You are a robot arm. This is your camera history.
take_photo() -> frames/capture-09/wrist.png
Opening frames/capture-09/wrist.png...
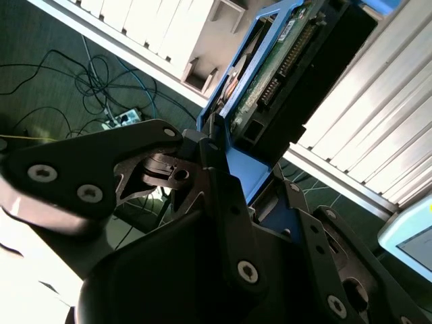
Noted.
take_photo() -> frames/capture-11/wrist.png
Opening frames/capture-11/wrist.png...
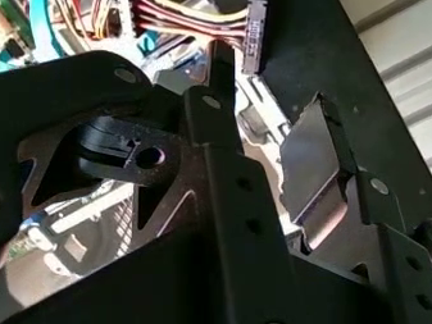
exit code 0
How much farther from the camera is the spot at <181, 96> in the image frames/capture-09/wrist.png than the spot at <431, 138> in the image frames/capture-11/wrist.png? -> 38.7 inches
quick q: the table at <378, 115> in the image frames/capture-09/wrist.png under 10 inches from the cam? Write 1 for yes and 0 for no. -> 0
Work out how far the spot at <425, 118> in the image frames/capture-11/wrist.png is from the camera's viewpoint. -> roughly 14.2 inches
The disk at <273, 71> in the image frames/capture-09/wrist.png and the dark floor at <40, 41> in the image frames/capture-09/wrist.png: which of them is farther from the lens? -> the dark floor
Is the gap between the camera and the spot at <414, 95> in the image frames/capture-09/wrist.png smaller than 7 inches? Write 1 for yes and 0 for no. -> 0
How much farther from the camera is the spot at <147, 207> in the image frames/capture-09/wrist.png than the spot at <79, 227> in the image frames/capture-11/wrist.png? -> 57.7 inches
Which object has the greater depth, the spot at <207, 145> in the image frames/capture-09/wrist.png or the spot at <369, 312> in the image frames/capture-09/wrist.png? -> the spot at <207, 145> in the image frames/capture-09/wrist.png
